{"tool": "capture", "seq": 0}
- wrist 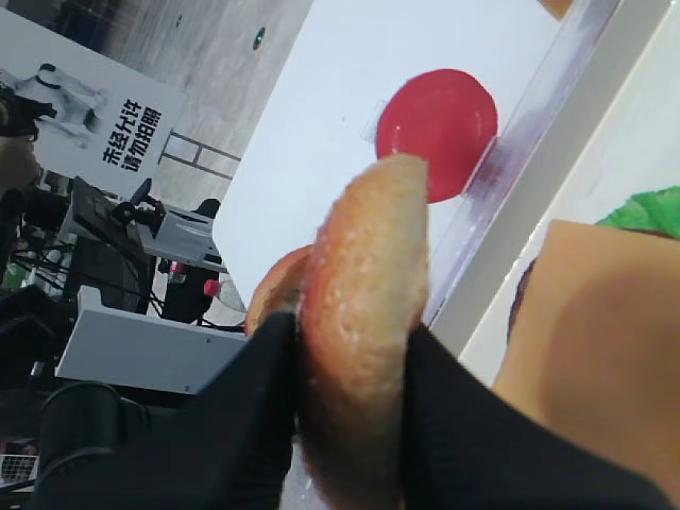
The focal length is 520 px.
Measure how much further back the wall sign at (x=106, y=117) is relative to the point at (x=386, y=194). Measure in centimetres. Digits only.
198.6
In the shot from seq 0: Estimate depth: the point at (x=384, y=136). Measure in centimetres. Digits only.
28.9
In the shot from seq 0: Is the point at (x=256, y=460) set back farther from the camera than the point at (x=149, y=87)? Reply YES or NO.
NO
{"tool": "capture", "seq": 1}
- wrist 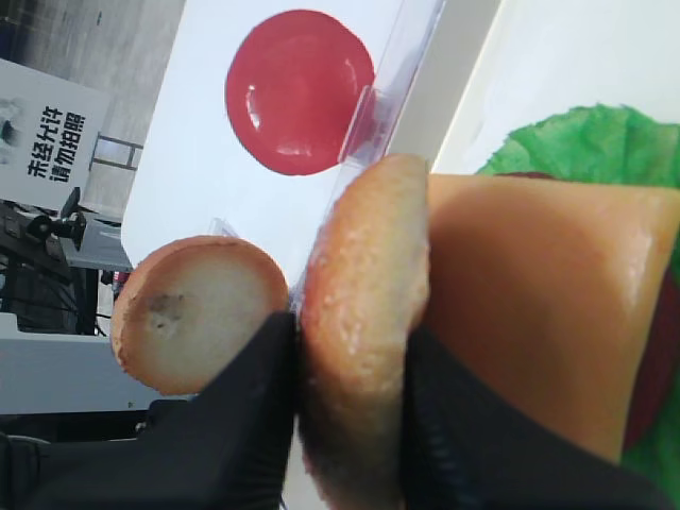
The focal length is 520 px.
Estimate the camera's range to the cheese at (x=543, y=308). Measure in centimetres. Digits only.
12.9
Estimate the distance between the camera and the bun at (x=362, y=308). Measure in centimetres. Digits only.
9.3
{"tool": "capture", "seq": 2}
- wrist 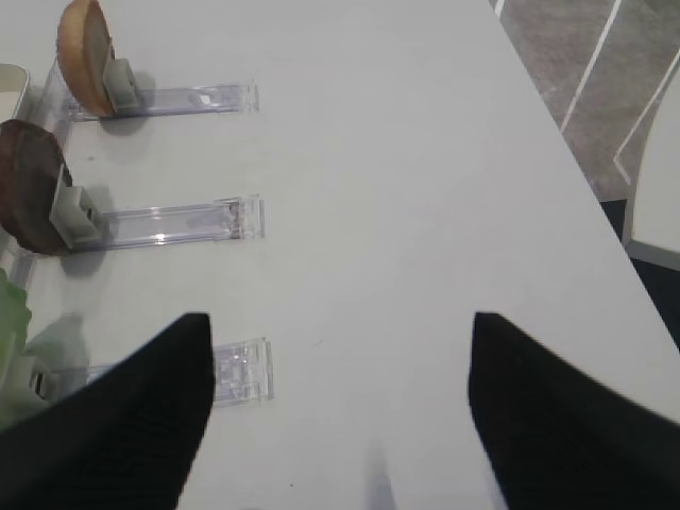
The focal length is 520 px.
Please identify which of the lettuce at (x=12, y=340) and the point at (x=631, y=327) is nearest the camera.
lettuce at (x=12, y=340)
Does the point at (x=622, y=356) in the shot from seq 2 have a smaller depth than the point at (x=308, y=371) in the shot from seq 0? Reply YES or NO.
NO
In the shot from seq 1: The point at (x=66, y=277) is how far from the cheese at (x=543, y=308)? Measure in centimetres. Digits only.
99.4
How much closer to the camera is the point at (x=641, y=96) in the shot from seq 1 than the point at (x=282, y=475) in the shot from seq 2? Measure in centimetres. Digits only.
12.2
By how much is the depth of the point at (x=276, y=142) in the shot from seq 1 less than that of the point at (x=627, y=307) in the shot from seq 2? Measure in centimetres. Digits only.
11.5
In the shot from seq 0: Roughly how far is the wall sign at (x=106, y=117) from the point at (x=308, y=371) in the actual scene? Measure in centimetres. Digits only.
225.3
